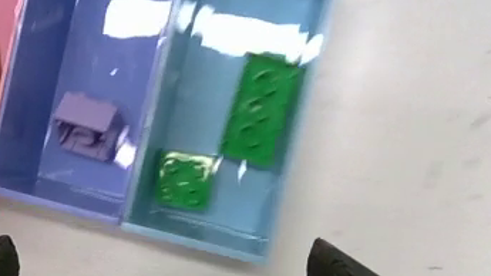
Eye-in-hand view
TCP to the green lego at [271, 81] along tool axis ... 18 centimetres.
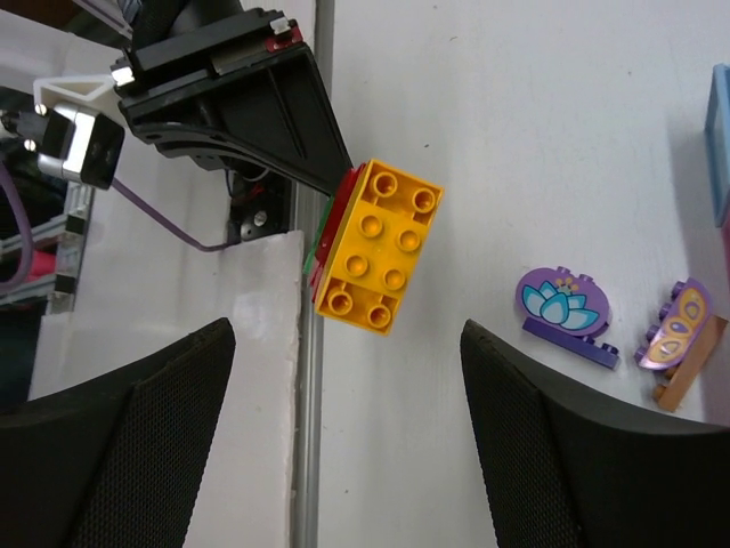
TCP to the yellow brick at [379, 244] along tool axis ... 4 centimetres.
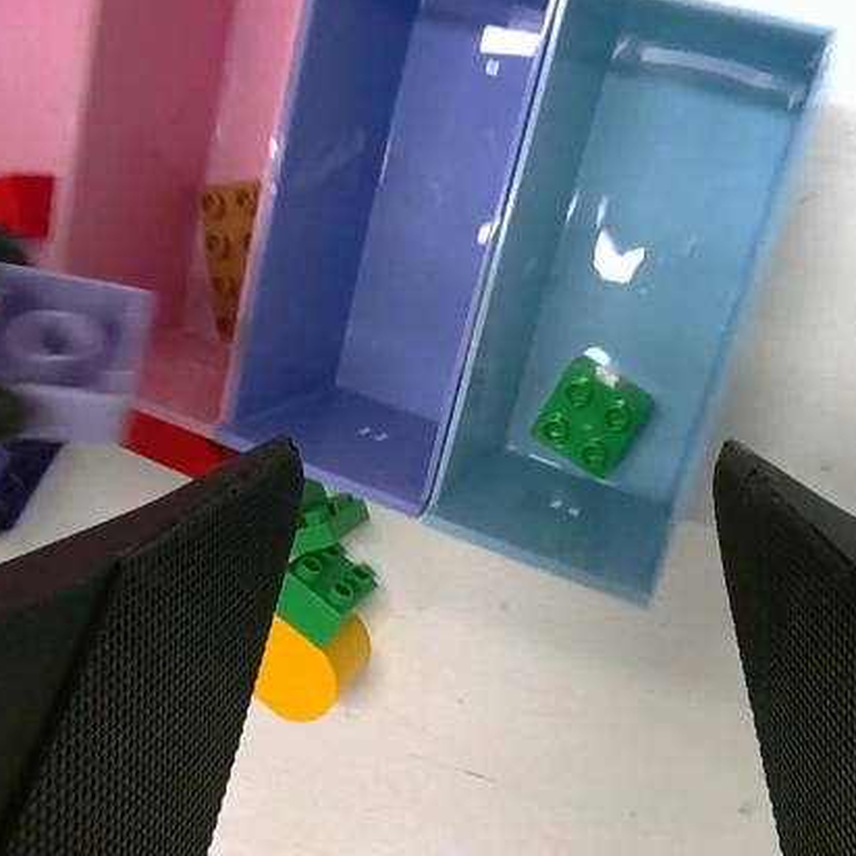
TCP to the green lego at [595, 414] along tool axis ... 9 centimetres.
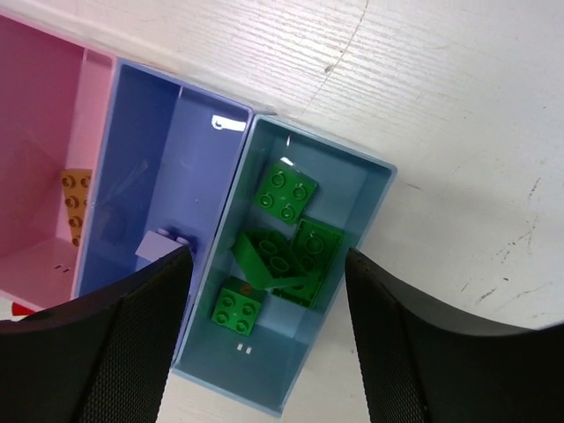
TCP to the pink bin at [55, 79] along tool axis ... 13 centimetres.
